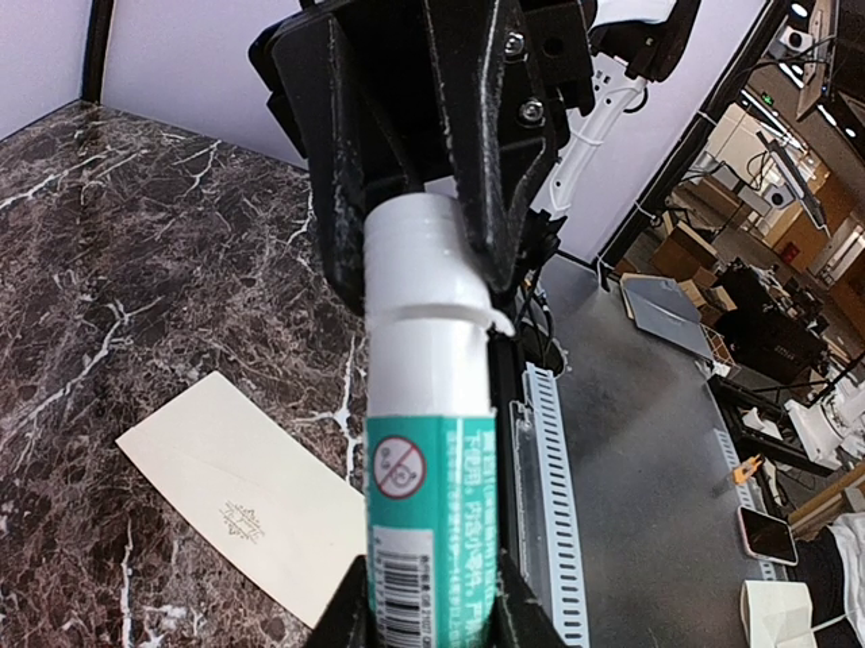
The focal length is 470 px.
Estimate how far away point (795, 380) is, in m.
3.017
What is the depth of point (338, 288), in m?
0.084
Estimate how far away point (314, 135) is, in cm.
9.1
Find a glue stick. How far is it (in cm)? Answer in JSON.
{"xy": [430, 316], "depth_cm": 7.5}
